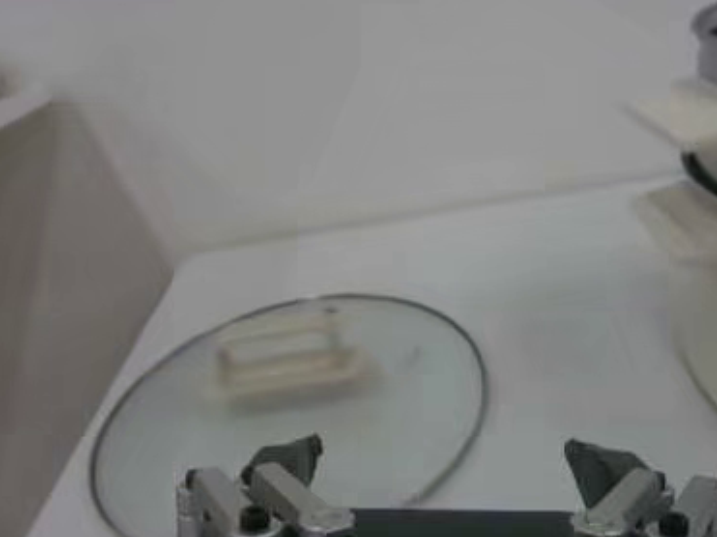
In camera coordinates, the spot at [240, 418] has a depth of 460 millimetres.
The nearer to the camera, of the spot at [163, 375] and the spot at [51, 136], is the spot at [163, 375].
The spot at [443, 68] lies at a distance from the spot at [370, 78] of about 75 millimetres.
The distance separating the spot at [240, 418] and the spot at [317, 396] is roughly 56 millimetres.
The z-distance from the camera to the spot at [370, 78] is 650 millimetres.
